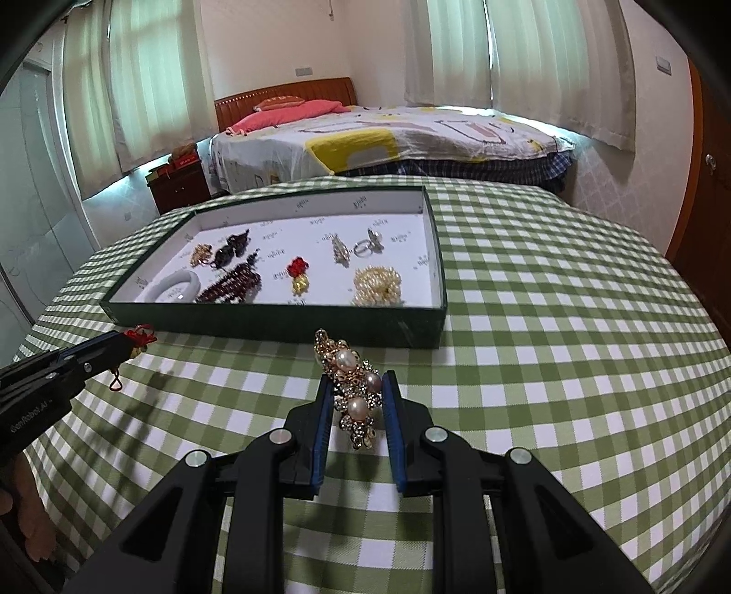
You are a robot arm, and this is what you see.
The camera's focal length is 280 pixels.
Prompt: Taking depth into account, what's the distance between point (328, 175) and point (196, 189)?
Response: 1.842 m

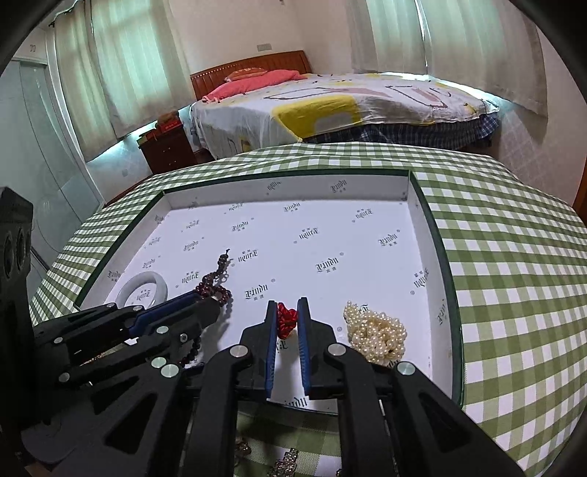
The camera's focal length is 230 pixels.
Prompt: Taking depth into account, what's the distance between point (254, 215) and point (312, 242)?
Response: 0.082 m

